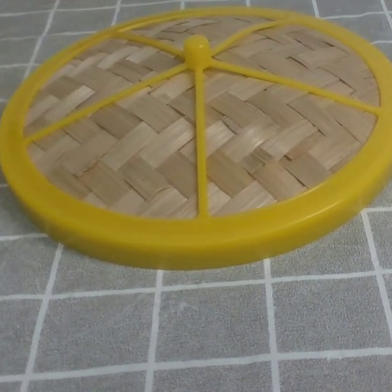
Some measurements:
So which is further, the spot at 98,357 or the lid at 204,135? the lid at 204,135
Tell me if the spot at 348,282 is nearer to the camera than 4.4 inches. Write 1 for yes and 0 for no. 0
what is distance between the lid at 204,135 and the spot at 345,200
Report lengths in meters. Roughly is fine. 0.08 meters
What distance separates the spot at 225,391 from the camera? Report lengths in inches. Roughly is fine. 10 inches
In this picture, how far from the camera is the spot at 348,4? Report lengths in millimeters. 462 millimeters
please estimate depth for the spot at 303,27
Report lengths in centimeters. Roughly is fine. 41 centimeters
